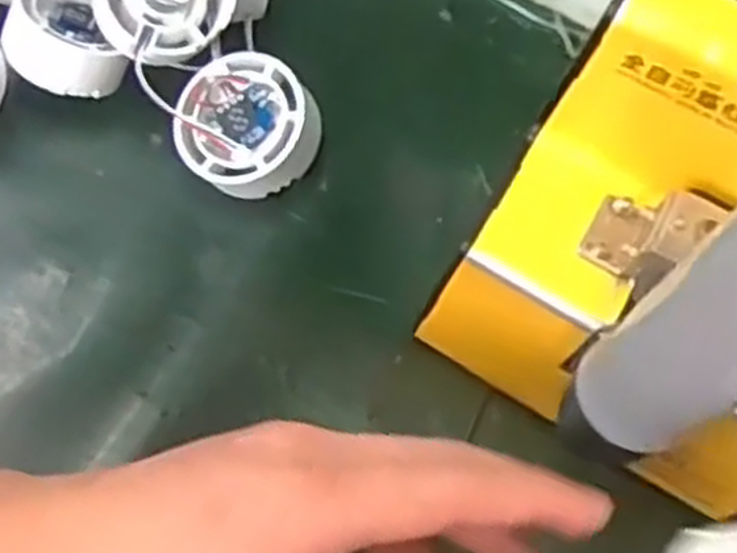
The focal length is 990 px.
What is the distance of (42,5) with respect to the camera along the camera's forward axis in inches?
15.43

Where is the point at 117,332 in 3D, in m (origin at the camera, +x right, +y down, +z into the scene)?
(-0.090, 0.020, 0.353)

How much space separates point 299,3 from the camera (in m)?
0.447

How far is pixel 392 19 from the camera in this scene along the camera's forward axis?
454 mm

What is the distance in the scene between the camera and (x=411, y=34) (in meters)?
0.452

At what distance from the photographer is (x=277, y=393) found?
0.369 metres

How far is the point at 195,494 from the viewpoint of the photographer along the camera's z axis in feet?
0.871

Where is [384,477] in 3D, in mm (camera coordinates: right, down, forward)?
(3, 52, 269)

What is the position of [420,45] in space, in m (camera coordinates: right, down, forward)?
(0.023, -0.104, 0.450)

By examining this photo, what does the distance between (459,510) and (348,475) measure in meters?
0.032

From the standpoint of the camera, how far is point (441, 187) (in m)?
0.426

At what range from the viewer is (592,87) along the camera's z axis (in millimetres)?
320

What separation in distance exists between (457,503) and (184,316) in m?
0.144

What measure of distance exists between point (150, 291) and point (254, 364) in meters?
0.047

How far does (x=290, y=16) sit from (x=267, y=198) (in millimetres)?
94

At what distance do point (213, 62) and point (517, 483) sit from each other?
0.206 m

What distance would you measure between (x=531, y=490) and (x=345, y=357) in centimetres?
11.7

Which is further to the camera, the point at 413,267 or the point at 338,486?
the point at 413,267

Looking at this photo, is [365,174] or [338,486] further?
[365,174]

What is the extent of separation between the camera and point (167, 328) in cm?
37.1
